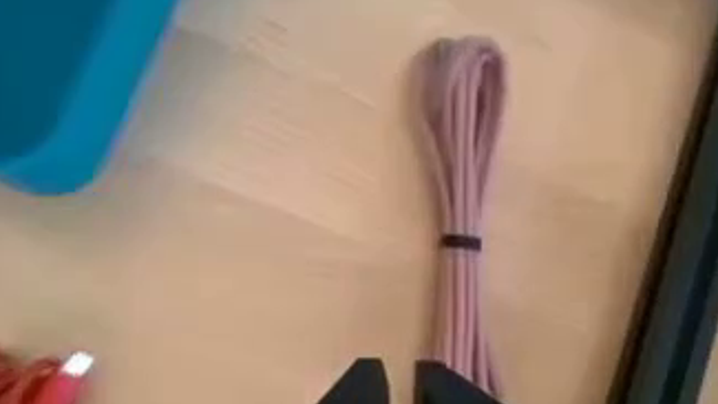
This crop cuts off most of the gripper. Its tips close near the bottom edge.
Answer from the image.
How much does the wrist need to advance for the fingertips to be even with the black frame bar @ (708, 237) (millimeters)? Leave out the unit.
137
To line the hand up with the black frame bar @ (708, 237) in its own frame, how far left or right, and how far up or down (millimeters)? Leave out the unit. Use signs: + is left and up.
-117, -20
